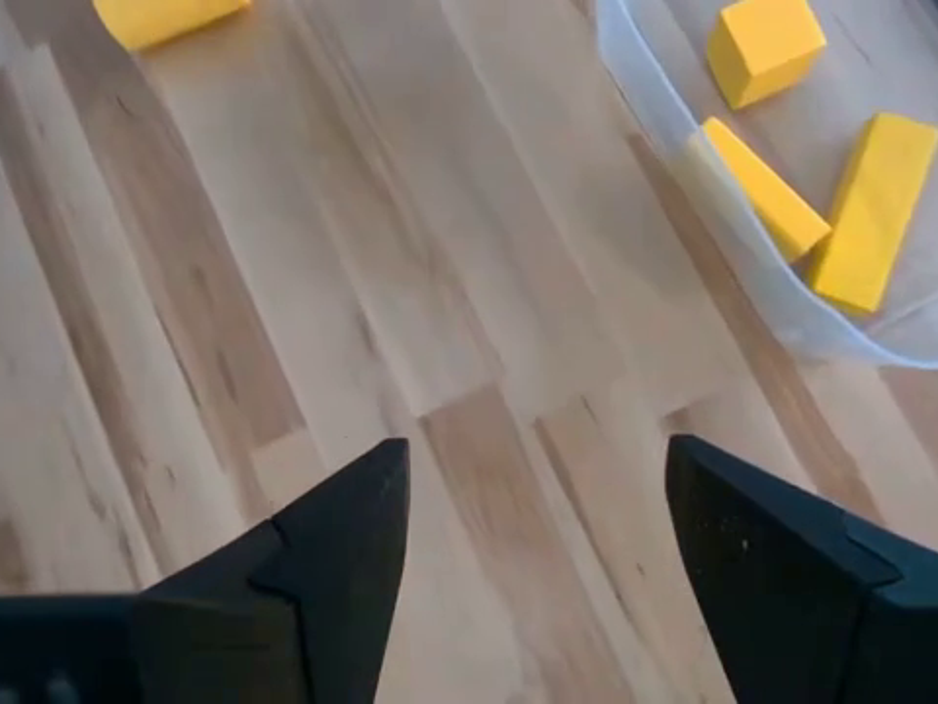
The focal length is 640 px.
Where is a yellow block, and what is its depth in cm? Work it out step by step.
Location: (888, 167)
Edges: (837, 199), (906, 225)
Size in the image = √((906 - 837)² + (225 - 199)²) = 74 px
Physical size ≈ 2.7 cm
Distance from the camera = focal length · physical size / size in the image = 640 · 2.7 / 74 = 23.4 cm
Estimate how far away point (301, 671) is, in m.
0.062
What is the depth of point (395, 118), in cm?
29.0
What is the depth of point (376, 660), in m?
0.087
